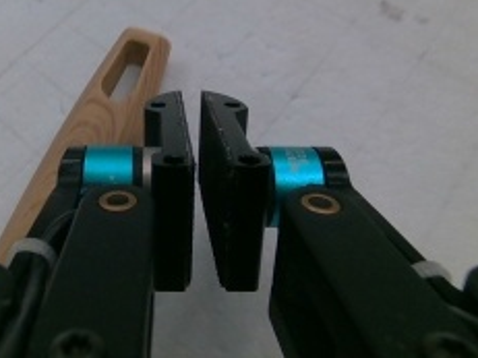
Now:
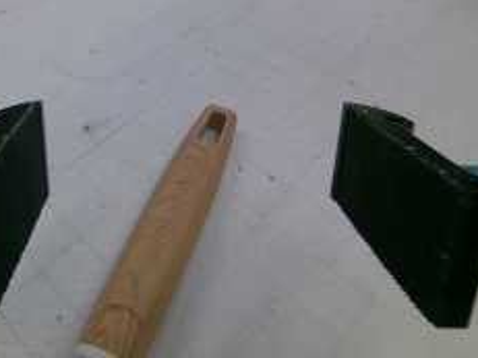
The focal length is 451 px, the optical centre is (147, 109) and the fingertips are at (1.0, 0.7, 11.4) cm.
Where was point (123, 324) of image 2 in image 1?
out of view
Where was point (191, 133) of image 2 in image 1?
[94, 79]
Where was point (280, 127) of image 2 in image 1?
[238, 51]
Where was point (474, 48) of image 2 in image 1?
out of view
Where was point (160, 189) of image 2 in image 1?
[43, 169]
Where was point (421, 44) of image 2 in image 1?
out of view
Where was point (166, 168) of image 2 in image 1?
[55, 138]
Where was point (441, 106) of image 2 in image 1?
out of view
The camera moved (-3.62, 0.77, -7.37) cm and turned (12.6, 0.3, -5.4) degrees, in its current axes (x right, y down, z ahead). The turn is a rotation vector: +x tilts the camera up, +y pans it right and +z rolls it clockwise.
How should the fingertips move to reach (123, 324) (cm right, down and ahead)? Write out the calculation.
Same point in image 1: out of view, so can't triangulate
Estimated depth: about 14.0 cm
Right of the camera = (x - centre x) * depth / focal length = (123 - 147) * 14.0 / 451 = -0.7 cm
Down from the camera = (y - centre y) * depth / focal length = (324 - 109) * 14.0 / 451 = 6.7 cm
From the fingertips = (right, down, depth) - fingertips = (-0.7, 6.7, 14.0) - (1.0, 0.7, 11.4) = (-1.7, 6.0, 2.6) cm
Is that point where the fingertips would close? no
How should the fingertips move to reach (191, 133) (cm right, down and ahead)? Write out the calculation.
Same point in image 1: (94, 79)
Lens distortion: small
With the camera's turn undone = (94, 79) rotated by (-12.6, -0.3, 5.4) degrees = (90, 174)
Shift in x = 90 - 191 = -101 px
Pixels from centre = 90 - 147 = -57 px
Depth = (focal length * move right - pixels from centre * move ahead) / shift = (451 * (-3.62) - (-57) * (-7.37)) / (-101) = (-1632.62 - 420.09) / (-101) = -2052.71 / (-101) = 20.3 cm
Right of the camera = (x - centre x) * depth / focal length = (191 - 147) * 20.3 / 451 = 2.0 cm
Down from the camera = (y - centre y) * depth / focal length = (133 - 109) * 20.3 / 451 = 1.1 cm
From the fingertips = (right, down, depth) - fingertips = (2.0, 1.1, 20.3) - (1.0, 0.7, 11.4) = (1.0, 0.4, 8.9) cm
Is that point where the fingertips would close? no
